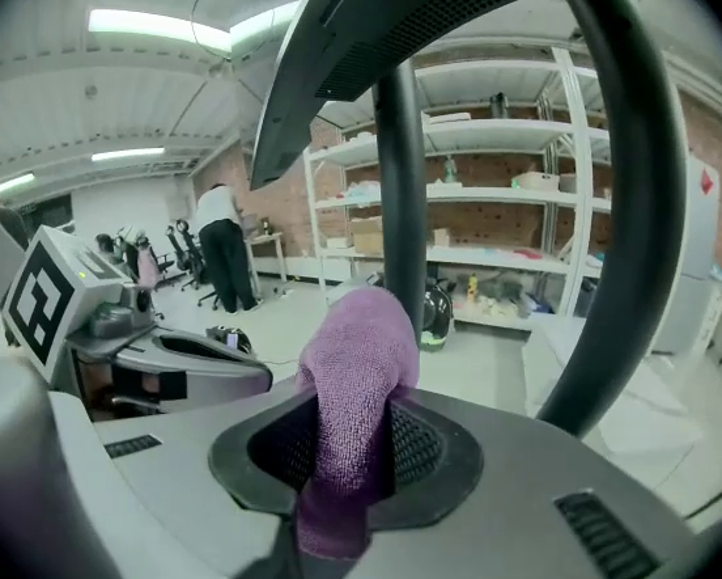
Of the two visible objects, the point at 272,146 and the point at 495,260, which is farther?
the point at 495,260

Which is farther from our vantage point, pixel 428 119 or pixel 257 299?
pixel 257 299

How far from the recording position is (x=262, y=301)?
2.25 metres

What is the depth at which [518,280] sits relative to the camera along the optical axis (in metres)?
1.60

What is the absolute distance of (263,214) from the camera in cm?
290.5

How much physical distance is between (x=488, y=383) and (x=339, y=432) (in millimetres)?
1264

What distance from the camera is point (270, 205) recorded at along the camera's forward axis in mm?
2779

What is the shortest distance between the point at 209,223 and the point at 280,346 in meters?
1.43

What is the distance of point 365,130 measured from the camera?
1745mm

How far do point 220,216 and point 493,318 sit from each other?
2580mm

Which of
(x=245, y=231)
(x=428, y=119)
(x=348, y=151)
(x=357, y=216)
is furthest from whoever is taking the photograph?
(x=245, y=231)

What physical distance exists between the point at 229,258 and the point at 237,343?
1.17 meters

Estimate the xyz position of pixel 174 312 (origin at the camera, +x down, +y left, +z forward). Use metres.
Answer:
(0.323, 2.497, 2.039)

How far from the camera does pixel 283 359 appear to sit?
1285mm

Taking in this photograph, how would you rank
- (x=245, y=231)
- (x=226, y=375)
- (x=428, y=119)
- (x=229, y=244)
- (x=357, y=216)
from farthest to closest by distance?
(x=245, y=231), (x=357, y=216), (x=229, y=244), (x=428, y=119), (x=226, y=375)

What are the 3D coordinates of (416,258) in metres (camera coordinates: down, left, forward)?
(-0.034, -0.062, 0.214)

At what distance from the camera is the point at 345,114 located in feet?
4.89

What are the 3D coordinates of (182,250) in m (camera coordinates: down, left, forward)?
(-0.652, 3.050, 2.636)

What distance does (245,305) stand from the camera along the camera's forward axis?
199.0 cm

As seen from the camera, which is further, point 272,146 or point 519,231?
point 519,231

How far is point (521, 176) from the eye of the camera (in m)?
1.12

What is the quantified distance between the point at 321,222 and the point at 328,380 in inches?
101.89

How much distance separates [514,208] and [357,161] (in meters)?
1.58
